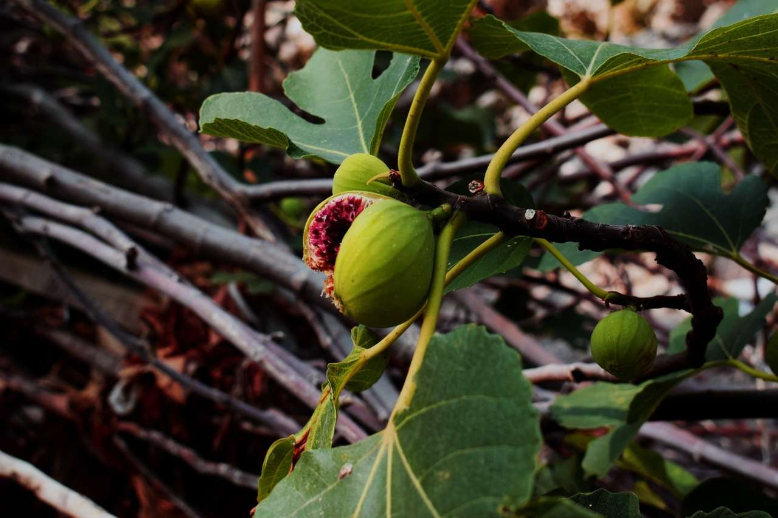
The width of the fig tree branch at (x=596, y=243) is 0.011 m.
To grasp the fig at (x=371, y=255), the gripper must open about 0.045 m.
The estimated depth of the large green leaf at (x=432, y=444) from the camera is 0.327 m.
